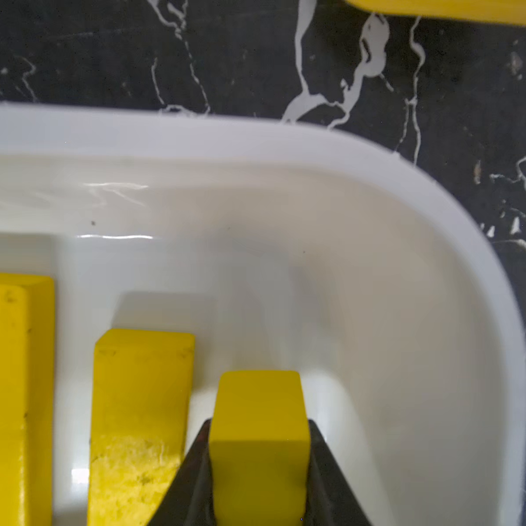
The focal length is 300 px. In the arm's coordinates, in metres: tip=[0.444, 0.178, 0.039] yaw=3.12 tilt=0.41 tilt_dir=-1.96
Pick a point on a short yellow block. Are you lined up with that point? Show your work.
Short yellow block: at (260, 396)
Where the gripper would land: (263, 434)
Offset right in the image ≈ -0.002 m
Offset up in the image ≈ 0.016 m
Image right, in the arm's axes = (cos(yaw), sin(yaw)) = (cos(3.12), sin(3.12)) = (-1.000, 0.022)
Image up, in the arm's axes = (-sin(yaw), cos(yaw)) = (-0.022, -1.000)
Move = offset right · image right + offset up · image up = -0.002 · (-1.000, 0.022) + 0.016 · (-0.022, -1.000) = (0.002, -0.016) m
Target = tip + move = (0.444, 0.178) + (0.002, -0.016) = (0.446, 0.162) m
Distance to move = √(0.002² + (-0.016)²) = 0.016 m
Lined up (within 0.02 m)? 0.016 < 0.02, so yes
